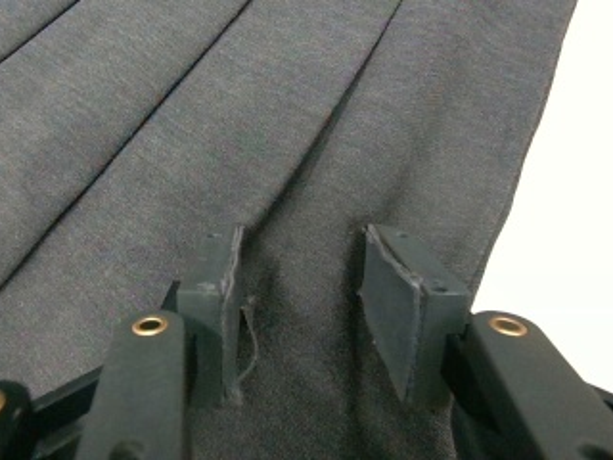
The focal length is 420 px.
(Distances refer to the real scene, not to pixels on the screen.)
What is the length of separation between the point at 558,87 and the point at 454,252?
0.081 metres

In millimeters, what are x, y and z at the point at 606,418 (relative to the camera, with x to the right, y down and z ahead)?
(35, 22, 52)

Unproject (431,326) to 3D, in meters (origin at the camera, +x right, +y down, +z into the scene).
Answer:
(0.020, 0.015, 0.069)

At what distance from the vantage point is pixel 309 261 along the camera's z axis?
0.095 meters

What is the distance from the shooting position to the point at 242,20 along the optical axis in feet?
0.511

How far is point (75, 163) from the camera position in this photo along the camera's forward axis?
0.108 m

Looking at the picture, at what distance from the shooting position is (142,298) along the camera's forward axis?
0.092 m

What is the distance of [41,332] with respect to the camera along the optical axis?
0.089 metres

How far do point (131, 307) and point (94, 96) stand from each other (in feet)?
0.230

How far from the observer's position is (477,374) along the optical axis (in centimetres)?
6.2

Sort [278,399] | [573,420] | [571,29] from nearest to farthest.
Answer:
[573,420]
[278,399]
[571,29]

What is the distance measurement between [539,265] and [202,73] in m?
0.111

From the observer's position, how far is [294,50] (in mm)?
128

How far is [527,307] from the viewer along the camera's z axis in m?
0.114

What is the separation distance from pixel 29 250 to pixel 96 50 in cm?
7.6

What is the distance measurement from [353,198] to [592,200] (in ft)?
0.246

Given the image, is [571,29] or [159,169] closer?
[159,169]

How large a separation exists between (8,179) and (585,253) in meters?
0.157

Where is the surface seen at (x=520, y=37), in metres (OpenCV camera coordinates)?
(0.065, -0.059, 0.134)

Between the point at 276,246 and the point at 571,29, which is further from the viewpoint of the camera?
the point at 571,29

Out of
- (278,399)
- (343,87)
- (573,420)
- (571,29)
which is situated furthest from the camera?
(571,29)

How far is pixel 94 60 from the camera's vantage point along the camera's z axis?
0.131 meters

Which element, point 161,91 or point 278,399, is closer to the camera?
point 278,399
